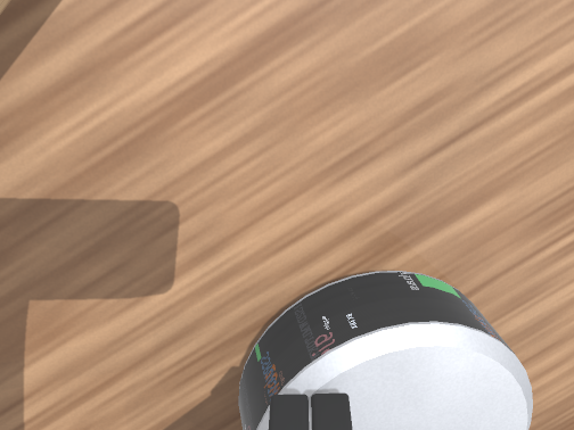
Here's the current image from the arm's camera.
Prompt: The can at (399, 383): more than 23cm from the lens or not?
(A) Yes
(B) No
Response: (B)

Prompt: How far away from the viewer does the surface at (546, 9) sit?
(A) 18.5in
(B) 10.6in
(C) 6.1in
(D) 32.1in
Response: (C)

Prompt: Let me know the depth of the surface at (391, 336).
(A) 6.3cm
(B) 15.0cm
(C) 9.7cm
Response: (B)

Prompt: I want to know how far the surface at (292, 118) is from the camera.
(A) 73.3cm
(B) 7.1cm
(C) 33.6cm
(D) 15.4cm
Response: (D)

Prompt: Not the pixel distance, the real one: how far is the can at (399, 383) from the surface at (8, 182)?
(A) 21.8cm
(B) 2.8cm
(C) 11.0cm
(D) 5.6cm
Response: (C)

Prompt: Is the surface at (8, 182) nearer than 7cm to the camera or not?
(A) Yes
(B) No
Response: (B)

